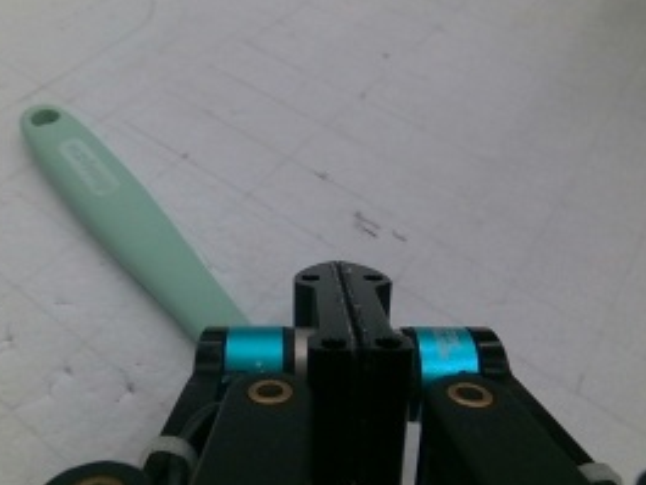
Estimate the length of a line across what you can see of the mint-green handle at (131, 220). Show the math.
Physical span ≈ 1.7 cm
Endpoints: (105, 245), (154, 201)
Span in pixels = √((154 - 105)² + (245 - 201)²) = 66 px
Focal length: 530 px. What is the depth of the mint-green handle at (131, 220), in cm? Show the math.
Depth = focal length · physical span / span in pixels = 530 · 1.7 / 66 = 13.7 cm
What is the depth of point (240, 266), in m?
0.135
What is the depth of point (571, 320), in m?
0.133
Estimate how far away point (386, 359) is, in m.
0.073
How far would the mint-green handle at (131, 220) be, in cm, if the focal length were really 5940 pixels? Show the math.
Depth = focal length · physical span / span in pixels = 5940 · 1.7 / 66 = 153.0 cm
